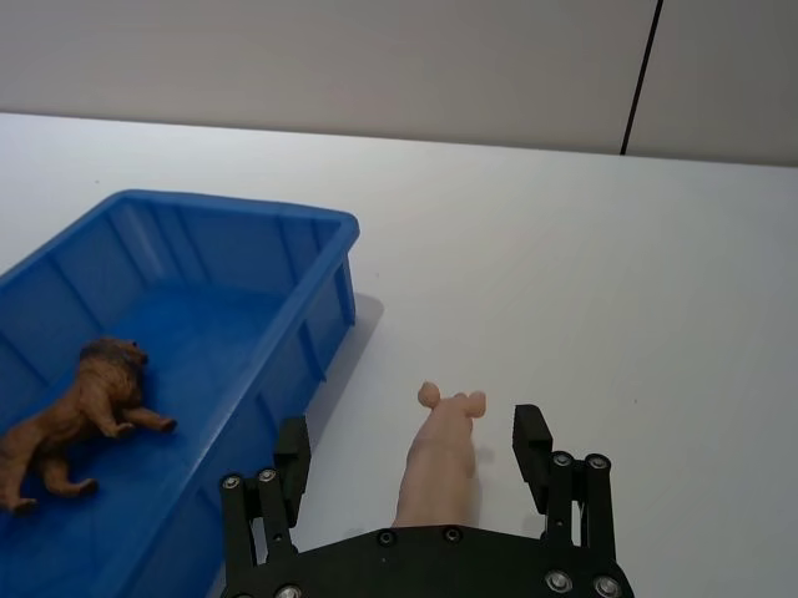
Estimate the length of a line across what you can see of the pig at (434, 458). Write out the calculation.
True span: about 2.8 cm
Edges: (408, 454), (476, 465)
Span in the image = sqrt((476 - 408)^2 + (465 - 454)^2) = 69 px
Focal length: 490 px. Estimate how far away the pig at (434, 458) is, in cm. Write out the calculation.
Distance = focal length * true span / span in the image = 490 * 2.8 / 69 = 19.9 cm
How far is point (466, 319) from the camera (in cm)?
31.6
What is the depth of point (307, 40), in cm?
46.4
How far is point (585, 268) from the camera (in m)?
0.340
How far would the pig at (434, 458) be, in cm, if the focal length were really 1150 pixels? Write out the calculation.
Distance = focal length * true span / span in the image = 1150 * 2.8 / 69 = 46.7 cm
